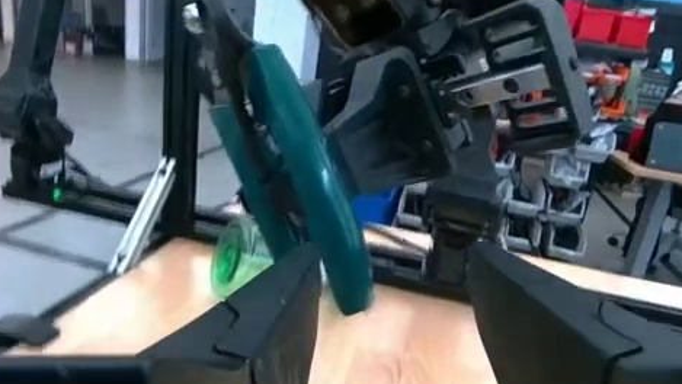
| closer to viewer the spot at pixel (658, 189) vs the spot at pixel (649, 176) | The spot at pixel (649, 176) |
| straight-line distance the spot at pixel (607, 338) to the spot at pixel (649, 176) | 2.17 m |
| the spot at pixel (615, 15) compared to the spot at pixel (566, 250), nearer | The spot at pixel (615, 15) |
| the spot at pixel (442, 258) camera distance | 0.57 m |
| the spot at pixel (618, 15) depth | 1.92 m |
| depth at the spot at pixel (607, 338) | 0.06 m |
